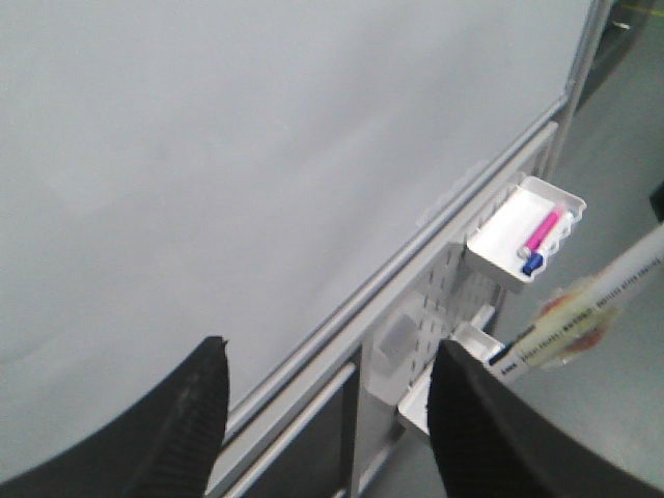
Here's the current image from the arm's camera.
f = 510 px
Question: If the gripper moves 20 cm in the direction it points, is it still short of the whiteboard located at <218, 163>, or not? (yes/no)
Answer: No.

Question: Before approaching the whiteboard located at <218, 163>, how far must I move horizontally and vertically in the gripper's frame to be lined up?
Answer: Move the gripper 4.6 cm to the left and 2.2 cm up.

